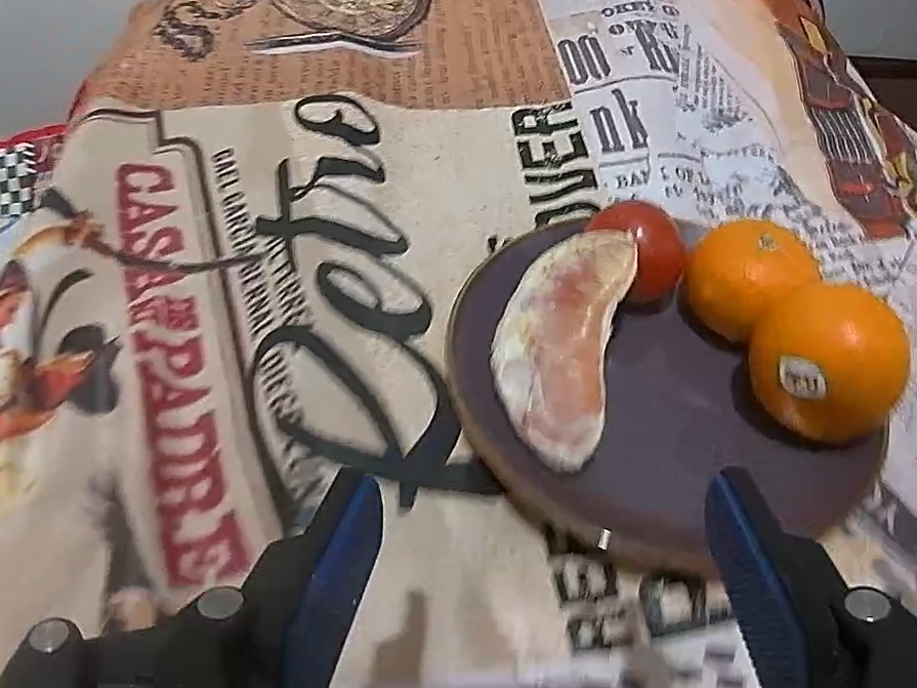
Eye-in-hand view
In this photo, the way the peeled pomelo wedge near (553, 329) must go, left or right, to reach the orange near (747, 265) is right.
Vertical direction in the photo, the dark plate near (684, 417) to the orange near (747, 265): up.
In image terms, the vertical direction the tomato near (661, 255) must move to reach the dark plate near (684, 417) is down.
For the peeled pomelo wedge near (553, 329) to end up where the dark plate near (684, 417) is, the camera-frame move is 2.2 inches to the right, 1.5 inches down and 0.5 inches forward.
